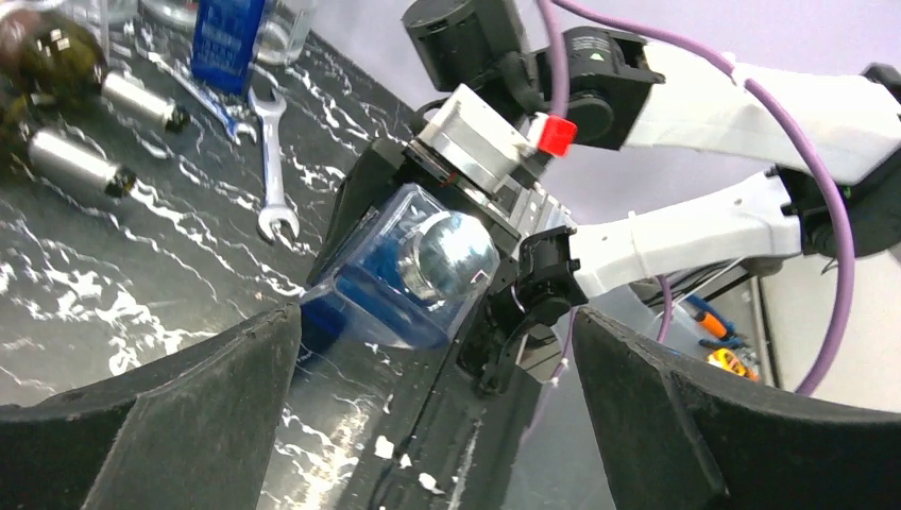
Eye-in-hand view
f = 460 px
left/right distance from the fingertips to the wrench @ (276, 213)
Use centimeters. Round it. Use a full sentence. The side offset from the fingertips to the wrench @ (276, 213) works out to 18 cm to the left.
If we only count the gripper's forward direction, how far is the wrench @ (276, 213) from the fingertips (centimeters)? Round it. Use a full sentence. The forward distance from the fingertips along the approach axis to the wrench @ (276, 213) is 27 cm.
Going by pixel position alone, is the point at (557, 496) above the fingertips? No.
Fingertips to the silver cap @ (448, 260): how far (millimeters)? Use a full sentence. The separation between the fingertips and the silver cap @ (448, 260) measures 33 mm.
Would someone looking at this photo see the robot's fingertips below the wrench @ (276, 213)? Yes.
